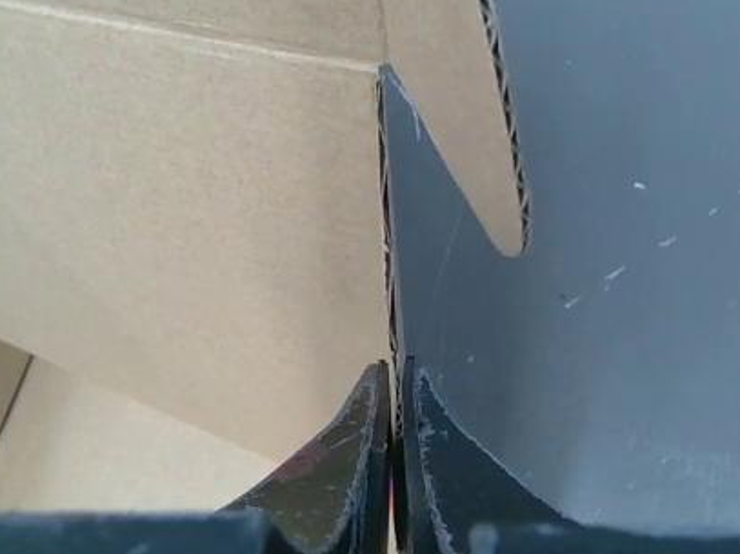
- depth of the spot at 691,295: 30.0 cm
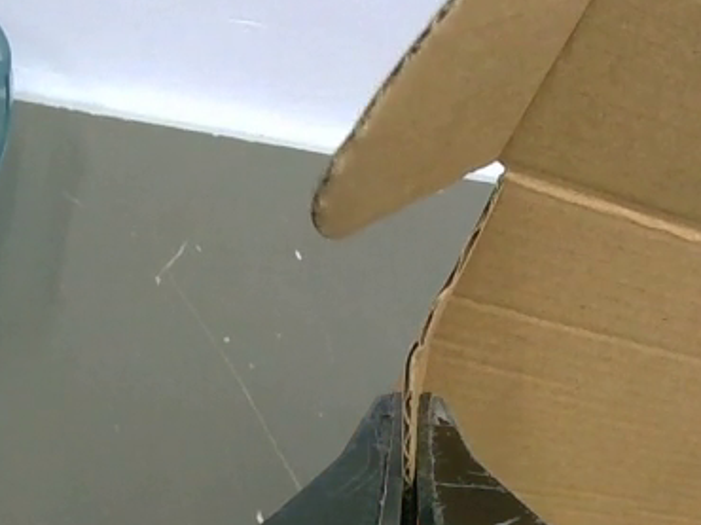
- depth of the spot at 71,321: 38.4 cm
